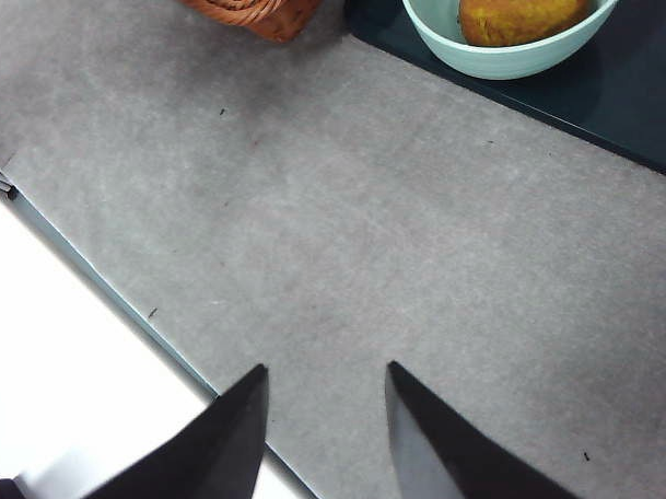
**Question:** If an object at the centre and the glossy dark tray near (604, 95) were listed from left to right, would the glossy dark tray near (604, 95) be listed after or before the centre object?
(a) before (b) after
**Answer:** (b)

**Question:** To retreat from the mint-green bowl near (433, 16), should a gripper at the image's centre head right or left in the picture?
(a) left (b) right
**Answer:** (a)

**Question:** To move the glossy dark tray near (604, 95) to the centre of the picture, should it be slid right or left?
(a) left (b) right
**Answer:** (a)

